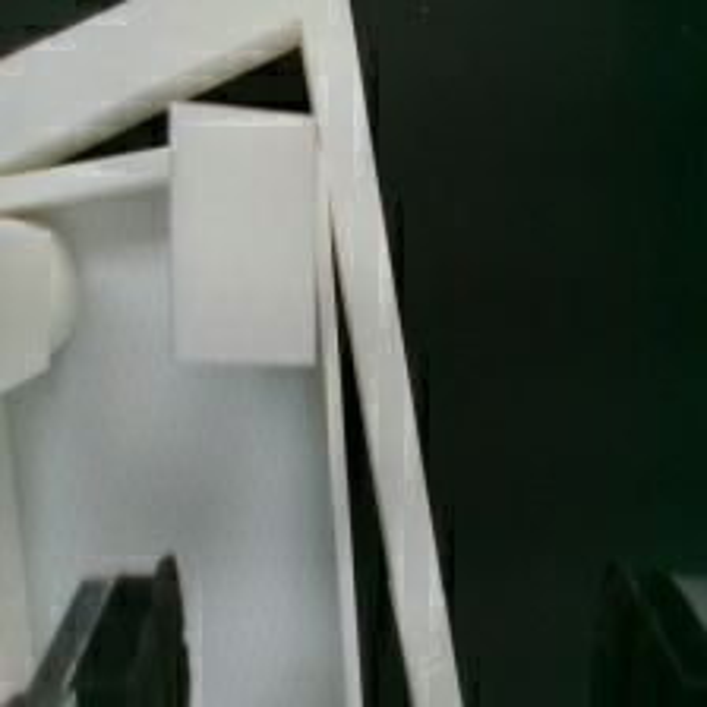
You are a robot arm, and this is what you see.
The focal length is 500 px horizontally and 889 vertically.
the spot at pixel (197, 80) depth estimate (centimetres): 20.4
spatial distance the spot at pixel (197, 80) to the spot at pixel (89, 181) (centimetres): 5.5
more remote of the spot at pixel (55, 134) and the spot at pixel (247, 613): spot at pixel (247, 613)
